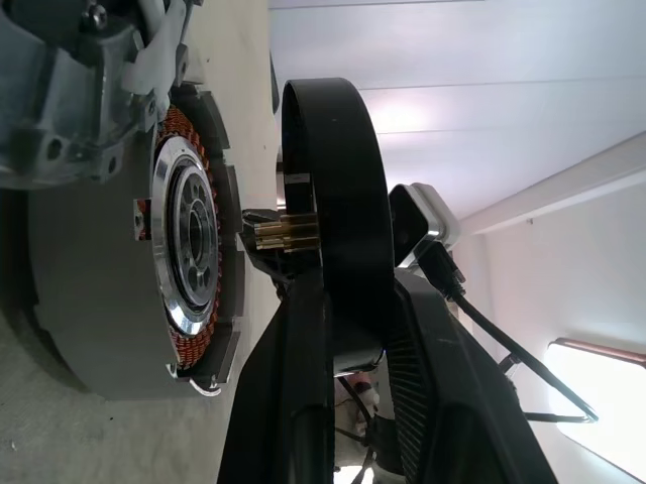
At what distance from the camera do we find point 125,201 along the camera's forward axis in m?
0.099

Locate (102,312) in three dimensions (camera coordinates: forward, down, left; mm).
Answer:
(107, 19, 61)

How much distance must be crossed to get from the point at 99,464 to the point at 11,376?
54 mm

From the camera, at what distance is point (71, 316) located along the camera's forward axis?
0.347ft

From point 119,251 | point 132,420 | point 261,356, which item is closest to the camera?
point 261,356

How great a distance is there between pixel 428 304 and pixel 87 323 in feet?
0.300

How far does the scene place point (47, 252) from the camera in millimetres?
96

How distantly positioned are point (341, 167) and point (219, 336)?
149mm

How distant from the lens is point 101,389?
0.408ft

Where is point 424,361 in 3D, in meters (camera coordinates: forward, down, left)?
(0.063, 0.019, -0.016)

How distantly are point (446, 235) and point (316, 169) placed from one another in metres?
0.137

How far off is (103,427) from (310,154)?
126 millimetres

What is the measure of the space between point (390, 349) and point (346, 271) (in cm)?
2.1

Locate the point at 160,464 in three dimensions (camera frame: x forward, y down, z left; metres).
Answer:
(0.185, 0.105, 0.077)

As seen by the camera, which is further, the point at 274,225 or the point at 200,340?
the point at 200,340

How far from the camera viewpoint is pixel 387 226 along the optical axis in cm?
8.3

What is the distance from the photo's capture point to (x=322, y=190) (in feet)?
0.275

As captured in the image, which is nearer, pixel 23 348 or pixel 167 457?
pixel 23 348

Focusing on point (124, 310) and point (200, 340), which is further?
point (200, 340)

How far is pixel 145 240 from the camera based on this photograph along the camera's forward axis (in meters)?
0.109

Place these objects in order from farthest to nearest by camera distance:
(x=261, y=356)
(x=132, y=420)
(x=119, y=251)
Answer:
(x=132, y=420), (x=119, y=251), (x=261, y=356)

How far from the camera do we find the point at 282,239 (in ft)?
0.375

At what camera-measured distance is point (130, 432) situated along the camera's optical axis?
0.519ft
